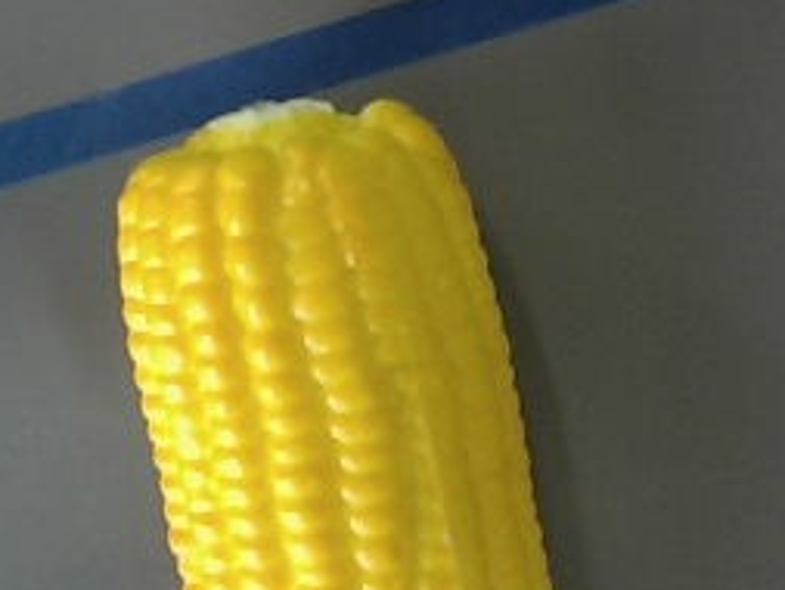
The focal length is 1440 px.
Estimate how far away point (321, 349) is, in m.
0.184
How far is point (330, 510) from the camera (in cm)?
18.5
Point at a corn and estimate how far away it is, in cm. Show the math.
Location: (358, 482)
Edge pixels: (173, 547), (528, 471)
Size in the image = sqrt((528 - 173)^2 + (547 - 471)^2) = 363 px
True size: about 5.0 cm
Distance = focal length * true size / size in the image = 1440 * 5.0 / 363 = 19.8 cm
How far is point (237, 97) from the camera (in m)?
0.222
